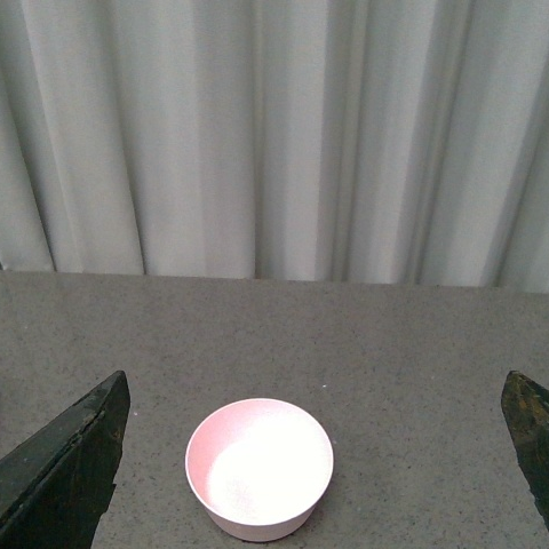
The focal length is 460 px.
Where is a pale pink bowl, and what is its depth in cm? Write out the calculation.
Location: (260, 454)
Edge pixels: (209, 415), (309, 515)
Span in pixels = sqrt((309 - 209)^2 + (515 - 415)^2) = 141 px
Physical span: about 12.4 cm
Depth = focal length * physical span / span in pixels = 460 * 12.4 / 141 = 40.5 cm
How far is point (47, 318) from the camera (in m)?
0.62
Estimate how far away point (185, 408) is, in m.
0.49
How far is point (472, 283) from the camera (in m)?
0.72
